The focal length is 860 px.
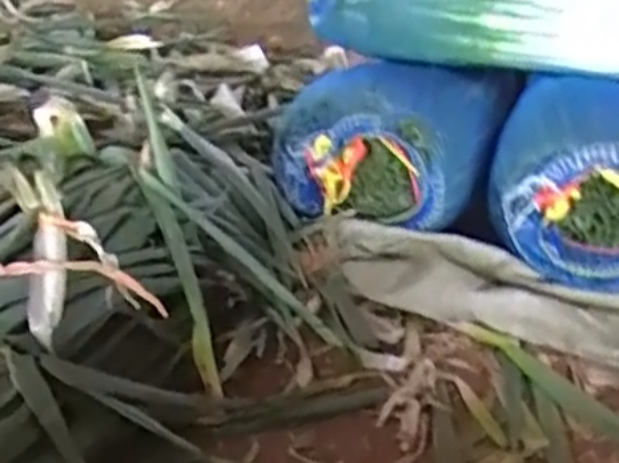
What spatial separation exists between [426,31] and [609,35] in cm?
34.2

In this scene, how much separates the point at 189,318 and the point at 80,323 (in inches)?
7.53

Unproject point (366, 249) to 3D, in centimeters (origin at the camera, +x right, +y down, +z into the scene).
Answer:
(9.4, 2.9, 139.9)

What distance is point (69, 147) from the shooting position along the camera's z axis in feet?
4.02

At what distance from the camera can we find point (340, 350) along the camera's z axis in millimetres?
1226

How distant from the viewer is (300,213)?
4.699ft

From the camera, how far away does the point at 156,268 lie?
1.11m

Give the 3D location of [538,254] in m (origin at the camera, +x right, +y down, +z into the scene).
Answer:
(0.349, 0.036, 1.300)

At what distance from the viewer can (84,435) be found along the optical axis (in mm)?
941

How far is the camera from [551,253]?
4.252ft

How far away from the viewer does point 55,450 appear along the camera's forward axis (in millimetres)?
909

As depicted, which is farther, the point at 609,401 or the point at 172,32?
the point at 172,32

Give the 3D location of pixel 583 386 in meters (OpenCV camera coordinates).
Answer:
(0.378, 0.214, 1.176)

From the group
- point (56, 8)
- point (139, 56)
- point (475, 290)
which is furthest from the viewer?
point (56, 8)

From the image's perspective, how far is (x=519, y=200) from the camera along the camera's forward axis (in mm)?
1265

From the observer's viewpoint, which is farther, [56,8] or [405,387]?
[56,8]

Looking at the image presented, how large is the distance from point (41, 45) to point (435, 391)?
57.01 inches

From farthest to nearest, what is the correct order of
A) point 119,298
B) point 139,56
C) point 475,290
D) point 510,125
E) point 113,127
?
point 139,56, point 113,127, point 510,125, point 475,290, point 119,298

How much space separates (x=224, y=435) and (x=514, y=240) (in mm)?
529

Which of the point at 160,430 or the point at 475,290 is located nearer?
the point at 160,430

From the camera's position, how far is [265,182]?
5.066ft

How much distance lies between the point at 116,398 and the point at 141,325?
13.4cm

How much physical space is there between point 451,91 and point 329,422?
2.282ft
